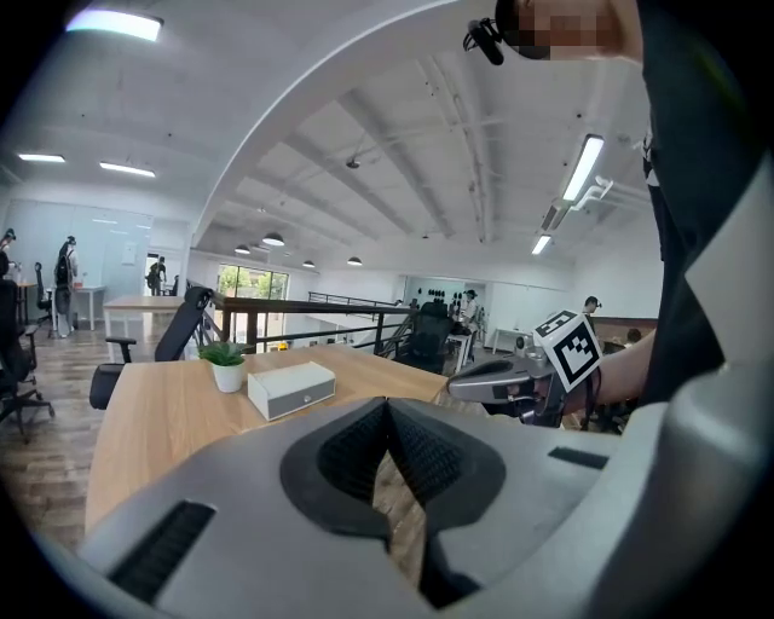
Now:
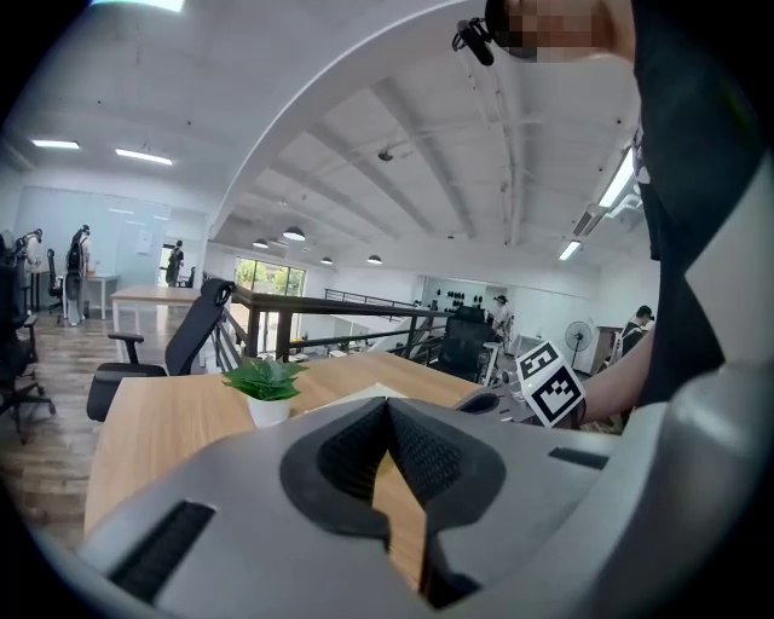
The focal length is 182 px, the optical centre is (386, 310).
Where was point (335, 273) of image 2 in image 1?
[318, 276]
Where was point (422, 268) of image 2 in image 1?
[402, 268]
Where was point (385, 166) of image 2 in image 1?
[356, 172]
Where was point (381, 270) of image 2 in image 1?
[363, 271]
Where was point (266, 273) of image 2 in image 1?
[250, 279]
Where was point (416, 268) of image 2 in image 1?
[396, 268]
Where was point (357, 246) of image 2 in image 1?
[337, 248]
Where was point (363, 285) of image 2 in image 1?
[346, 287]
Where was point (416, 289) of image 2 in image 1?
[398, 288]
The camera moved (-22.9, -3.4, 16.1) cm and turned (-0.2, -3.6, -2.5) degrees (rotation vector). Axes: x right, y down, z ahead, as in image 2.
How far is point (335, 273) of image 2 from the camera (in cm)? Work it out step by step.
Same point in image 1: (318, 276)
Lens distortion: small
Without the rotation = (318, 276) rotated by (0.2, 3.6, 2.5) degrees = (332, 273)
Disparity in x = 332 − 335 = -3 px, too small to triangulate
Depth ≈ 656.8 cm
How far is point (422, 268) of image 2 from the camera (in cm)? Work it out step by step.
Same point in image 1: (402, 268)
Lens distortion: small
Without the rotation = (402, 268) rotated by (0.2, 3.6, 2.5) degrees = (415, 268)
Disparity in x = 415 − 422 = -7 px, too small to triangulate
Depth ≈ 570.7 cm
